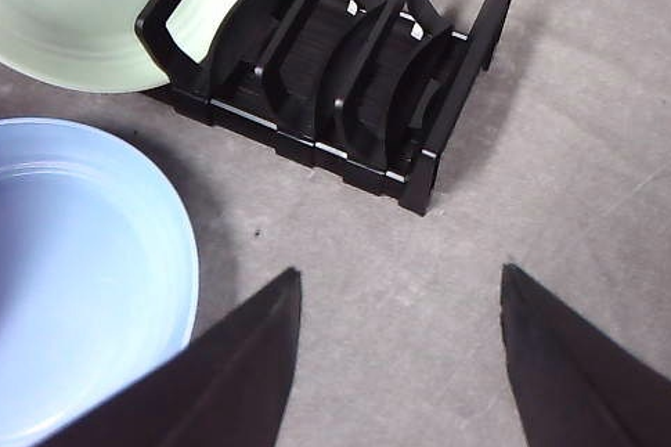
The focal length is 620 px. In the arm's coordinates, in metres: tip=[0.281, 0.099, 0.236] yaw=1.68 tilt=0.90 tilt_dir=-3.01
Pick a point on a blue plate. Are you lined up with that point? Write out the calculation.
Blue plate: at (74, 260)
Where the gripper would land if lowered vertically: (406, 418)
Error right in the picture ≈ -0.177 m
Error up in the picture ≈ 0.073 m
Picture right, in the arm's axes = (cos(yaw), sin(yaw)) = (cos(1.68), sin(1.68)) = (-0.109, 0.994)
Picture up, in the arm's axes = (-sin(yaw), cos(yaw)) = (-0.994, -0.109)
Move = error right × picture right + error up × picture up = -0.177 × (-0.109, 0.994) + 0.073 × (-0.994, -0.109) = (-0.053, -0.184) m
Target = tip + move = (0.281, 0.099) + (-0.053, -0.184) = (0.228, -0.085) m
Distance to move = √((-0.053)² + (-0.184)²) = 0.191 m
Lined up (within 0.02 m)? 0.191 ≥ 0.02, so no
